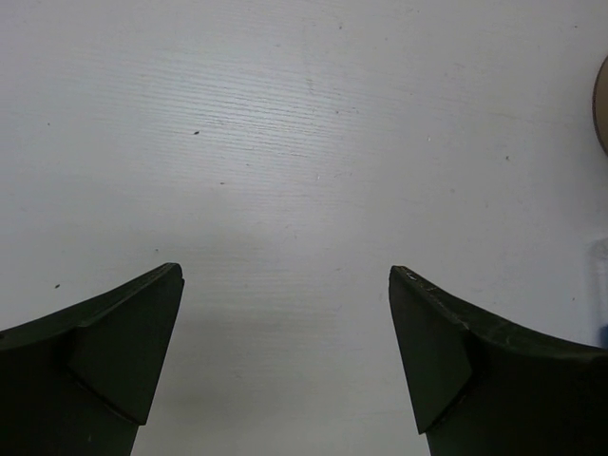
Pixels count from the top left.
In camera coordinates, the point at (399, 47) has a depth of 0.331 meters.
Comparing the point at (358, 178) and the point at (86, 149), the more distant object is the point at (358, 178).
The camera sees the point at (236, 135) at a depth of 0.302 meters.
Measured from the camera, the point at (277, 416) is 0.320 meters away.
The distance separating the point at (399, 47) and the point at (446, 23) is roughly 0.055 meters.
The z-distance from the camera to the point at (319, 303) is 0.324 meters.
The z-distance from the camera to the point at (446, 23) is 0.341 meters.
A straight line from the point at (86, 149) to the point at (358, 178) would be 0.218 meters long.
